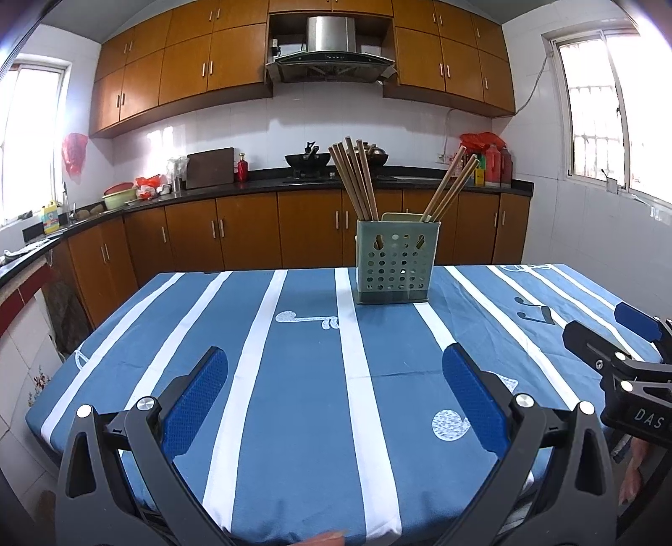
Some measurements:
What distance is the green perforated holder at (396, 261) from the camera at? Round it.
approx. 41 cm
Which sits further from the lens, pixel (202, 338) or pixel (416, 85)?
pixel (416, 85)
what depth is the striped tablecloth at (302, 420) at
Round it.
approx. 22 cm
